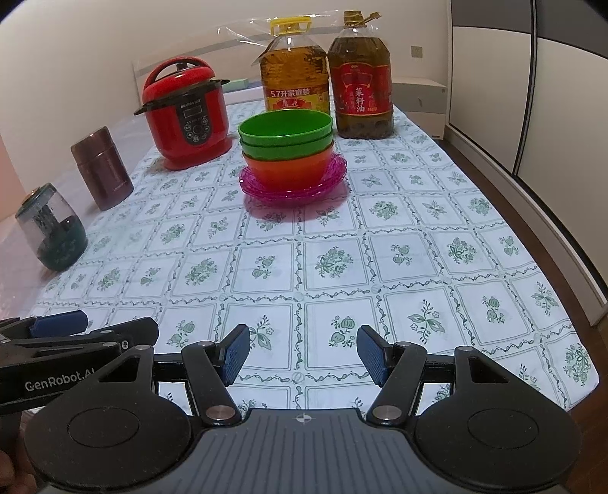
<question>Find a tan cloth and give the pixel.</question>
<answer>not visible</answer>
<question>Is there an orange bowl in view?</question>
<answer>yep</answer>
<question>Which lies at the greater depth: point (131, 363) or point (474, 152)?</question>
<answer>point (474, 152)</answer>
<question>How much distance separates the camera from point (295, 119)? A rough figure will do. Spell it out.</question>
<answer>four hundred sixty-two millimetres</answer>
